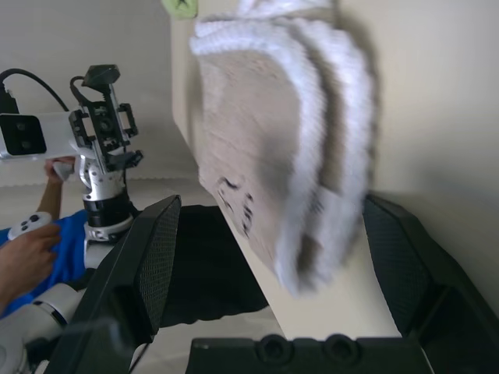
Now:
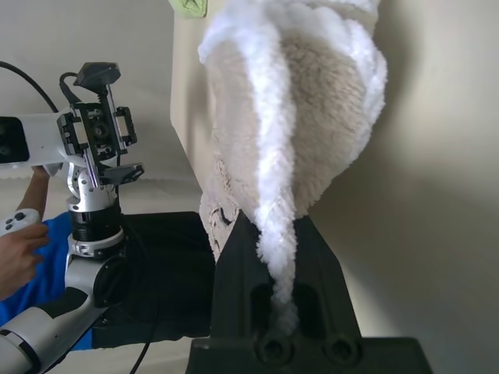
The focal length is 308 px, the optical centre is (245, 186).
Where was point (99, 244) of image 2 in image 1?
[112, 228]
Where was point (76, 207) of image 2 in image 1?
[89, 196]
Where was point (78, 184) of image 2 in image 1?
[89, 175]
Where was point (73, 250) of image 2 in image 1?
[90, 236]
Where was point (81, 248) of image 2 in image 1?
[97, 233]
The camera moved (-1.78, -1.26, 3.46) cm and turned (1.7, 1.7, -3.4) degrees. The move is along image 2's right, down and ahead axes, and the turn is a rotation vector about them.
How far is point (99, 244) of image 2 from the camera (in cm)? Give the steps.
Match in image 1: (112, 228)
Lens distortion: small
Without the rotation = (112, 228) rotated by (-1.7, -1.7, 3.4) degrees = (98, 230)
Parallax in y = 230 - 244 = -14 px
Pixels from centre = 230 - 186 = 44 px
Depth = (focal length × move down - pixels from centre × move ahead) / parallax = (308 × (-1.26) - 44 × 3.46) / (-14) = (-388.08 - 152.24) / (-14) = -540.32 / (-14) = 38.6 cm
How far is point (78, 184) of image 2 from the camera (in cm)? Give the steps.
Match in image 1: (89, 175)
Lens distortion: small
Without the rotation = (89, 175) rotated by (-1.7, -1.7, 3.4) degrees = (78, 174)
Parallax in y = 174 - 184 = -10 px
Pixels from centre = 174 - 186 = -12 px
Depth = (focal length × move down - pixels from centre × move ahead) / parallax = (308 × (-1.26) - (-12) × 3.46) / (-10) = (-388.08 - (-41.52)) / (-10) = -346.56 / (-10) = 34.7 cm
